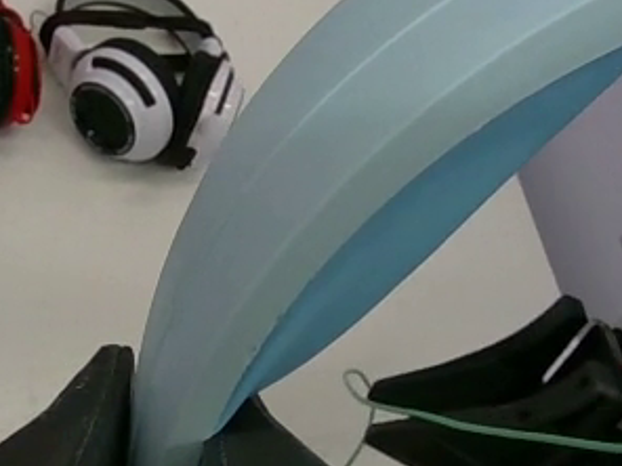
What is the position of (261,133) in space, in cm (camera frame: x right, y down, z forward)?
(-0.6, -1.3, 10.5)

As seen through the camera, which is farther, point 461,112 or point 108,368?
point 108,368

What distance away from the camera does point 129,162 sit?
0.703m

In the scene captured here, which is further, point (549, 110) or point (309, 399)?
point (309, 399)

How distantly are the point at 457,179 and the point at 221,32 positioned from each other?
29.67 inches

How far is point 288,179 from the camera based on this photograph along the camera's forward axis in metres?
0.095

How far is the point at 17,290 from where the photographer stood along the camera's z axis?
599 millimetres

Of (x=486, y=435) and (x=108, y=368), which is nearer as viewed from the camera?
(x=108, y=368)

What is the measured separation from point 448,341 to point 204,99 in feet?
1.122

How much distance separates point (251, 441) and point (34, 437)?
26 mm

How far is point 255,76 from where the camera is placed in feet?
2.718

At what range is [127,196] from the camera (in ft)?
2.256

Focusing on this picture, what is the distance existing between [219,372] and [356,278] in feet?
0.084

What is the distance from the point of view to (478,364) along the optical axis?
0.455m

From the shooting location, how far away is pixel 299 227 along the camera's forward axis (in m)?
0.090

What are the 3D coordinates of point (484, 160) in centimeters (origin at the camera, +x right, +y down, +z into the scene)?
(2.2, -0.9, 11.1)

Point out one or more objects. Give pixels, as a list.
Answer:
- band (177, 391)

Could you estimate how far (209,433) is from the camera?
0.326 ft
